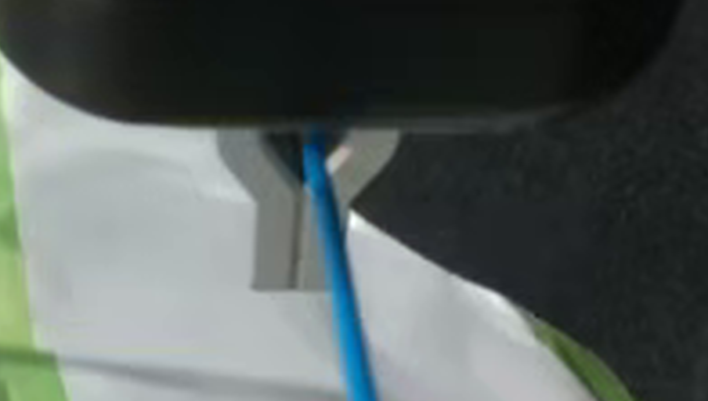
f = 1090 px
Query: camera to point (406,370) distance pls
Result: roughly 68.6 cm
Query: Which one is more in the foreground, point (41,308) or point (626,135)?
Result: point (41,308)
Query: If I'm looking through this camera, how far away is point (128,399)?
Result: roughly 52.7 cm
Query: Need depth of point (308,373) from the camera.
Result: roughly 62.4 cm
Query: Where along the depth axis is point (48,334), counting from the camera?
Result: roughly 54.3 cm
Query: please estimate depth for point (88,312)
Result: roughly 57.6 cm
